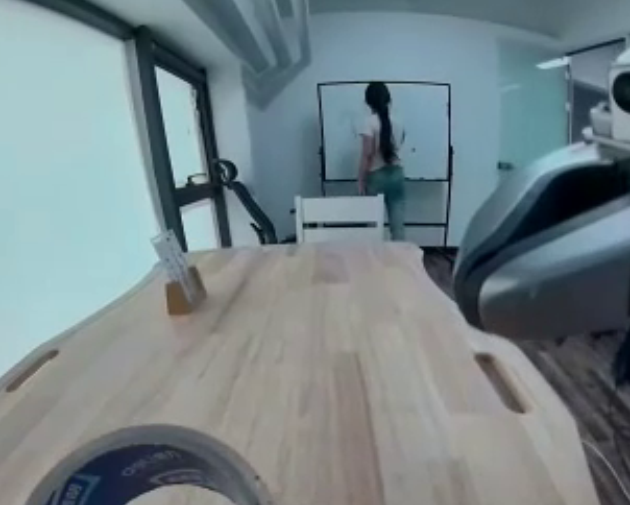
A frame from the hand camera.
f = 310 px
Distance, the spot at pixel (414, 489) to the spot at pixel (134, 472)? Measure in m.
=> I get 0.216 m.
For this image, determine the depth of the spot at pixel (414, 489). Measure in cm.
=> I'd estimate 20.1 cm.
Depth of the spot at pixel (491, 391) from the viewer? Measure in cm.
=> It's about 31.7 cm away.
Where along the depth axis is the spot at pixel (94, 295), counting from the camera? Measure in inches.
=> Around 38.1 in.
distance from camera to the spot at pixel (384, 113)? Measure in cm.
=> The spot at pixel (384, 113) sits about 261.3 cm away.
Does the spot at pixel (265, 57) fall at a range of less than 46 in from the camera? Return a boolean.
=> false
